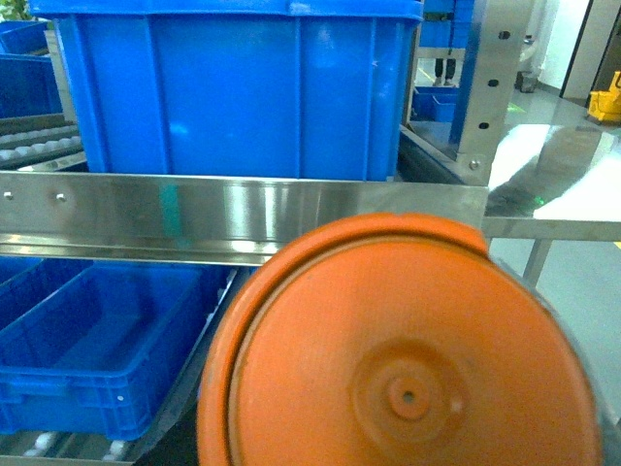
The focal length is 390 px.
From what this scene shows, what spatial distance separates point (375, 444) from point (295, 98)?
32.5cm

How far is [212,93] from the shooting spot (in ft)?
1.190

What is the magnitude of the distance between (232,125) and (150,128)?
8.2 centimetres

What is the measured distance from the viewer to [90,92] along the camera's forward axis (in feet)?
1.204

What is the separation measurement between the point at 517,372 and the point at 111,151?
1.367 feet

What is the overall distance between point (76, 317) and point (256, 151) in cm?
87.4

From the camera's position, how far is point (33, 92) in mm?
1112

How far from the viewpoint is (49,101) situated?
117.2 centimetres

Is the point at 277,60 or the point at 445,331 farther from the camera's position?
the point at 277,60

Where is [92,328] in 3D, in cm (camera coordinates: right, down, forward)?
(-60.9, 23.5, 105.5)

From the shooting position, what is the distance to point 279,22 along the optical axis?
33.3 cm

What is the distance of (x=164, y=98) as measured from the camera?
14.50 inches

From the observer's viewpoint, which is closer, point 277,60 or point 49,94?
point 277,60

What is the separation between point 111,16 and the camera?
342mm

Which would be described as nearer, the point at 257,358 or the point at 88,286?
the point at 257,358

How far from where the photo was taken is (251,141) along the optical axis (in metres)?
0.379

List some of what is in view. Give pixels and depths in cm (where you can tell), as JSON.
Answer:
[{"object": "steel table", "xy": [572, 184]}, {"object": "crate", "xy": [234, 87], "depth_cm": 35.9}, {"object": "round orange cap", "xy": [403, 388], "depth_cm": 8.5}]

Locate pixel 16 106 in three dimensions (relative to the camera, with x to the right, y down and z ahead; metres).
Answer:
(-0.818, -0.371, 1.056)
